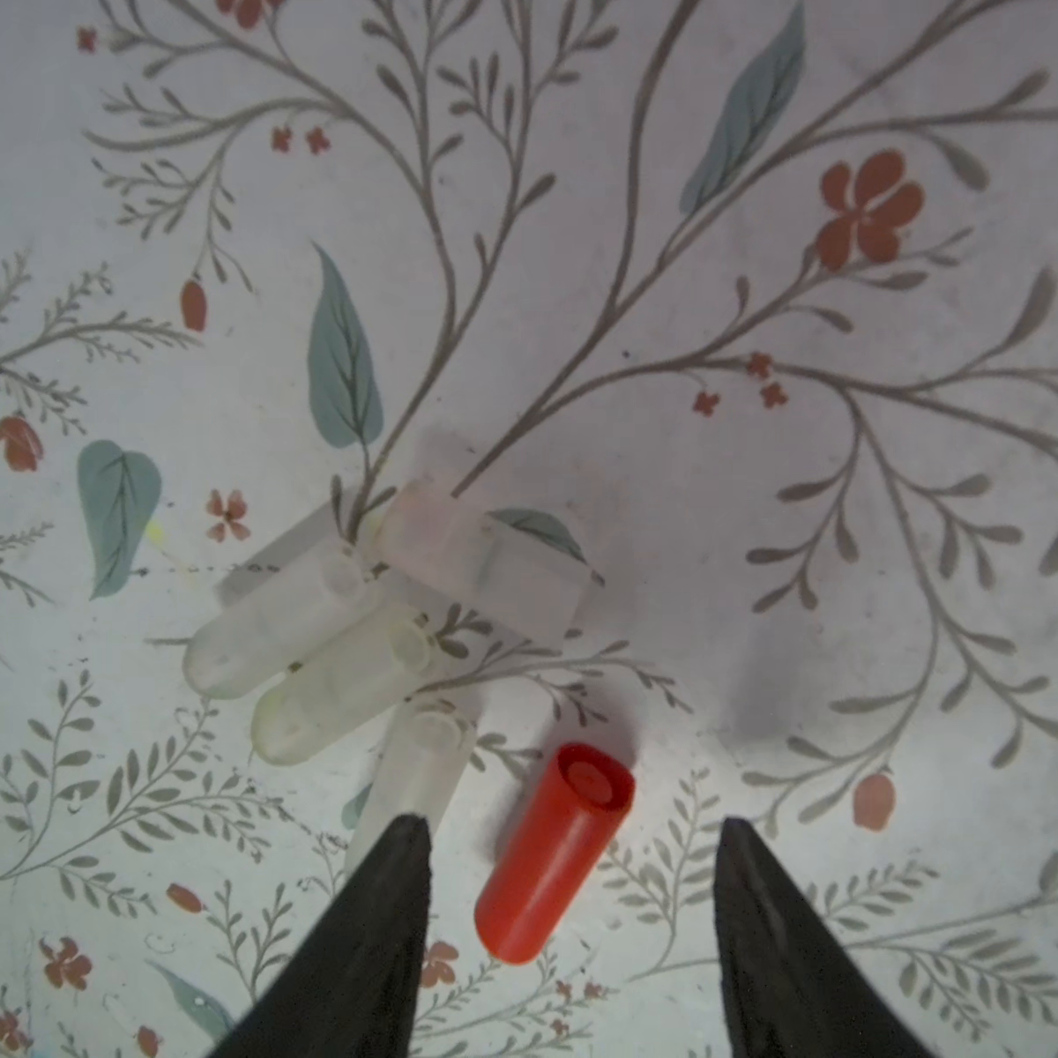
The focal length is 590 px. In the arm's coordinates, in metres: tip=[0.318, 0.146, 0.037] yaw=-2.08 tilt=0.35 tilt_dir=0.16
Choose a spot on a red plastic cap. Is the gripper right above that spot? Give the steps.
Red plastic cap: at (550, 853)
Going straight down, the gripper lands at: (577, 811)
Offset right in the picture: about -0.005 m
Offset up in the picture: about -0.008 m
Picture right, in the arm's axes = (cos(yaw), sin(yaw)) = (cos(-2.08), sin(-2.08)) = (-0.487, -0.873)
Picture up, in the arm's axes = (-sin(yaw), cos(yaw)) = (0.873, -0.487)
Move = offset right * picture right + offset up * picture up = -0.005 * (-0.487, -0.873) + (-0.008) * (0.873, -0.487) = (-0.005, 0.008) m
Goal = tip + move = (0.318, 0.146) + (-0.005, 0.008) = (0.313, 0.154) m
Distance to move = sqrt((-0.005)^2 + 0.008^2) = 0.009 m
Lined up (within 0.02 m)? 0.009 < 0.02, so yes
